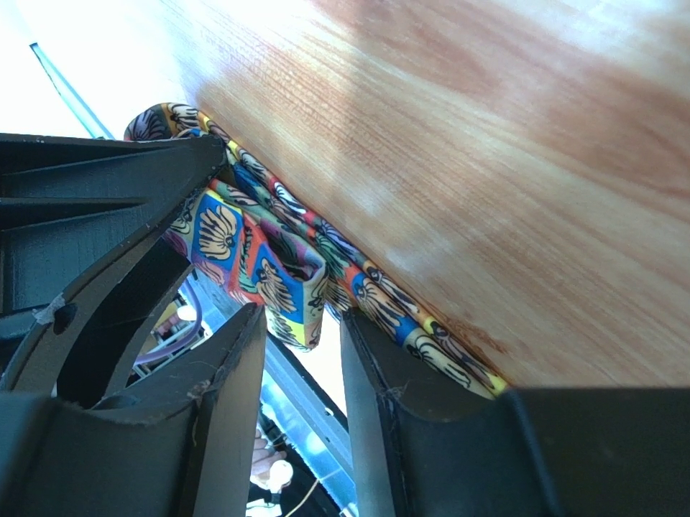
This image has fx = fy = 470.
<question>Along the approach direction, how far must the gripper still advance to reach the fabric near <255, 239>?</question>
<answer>1.5 cm</answer>
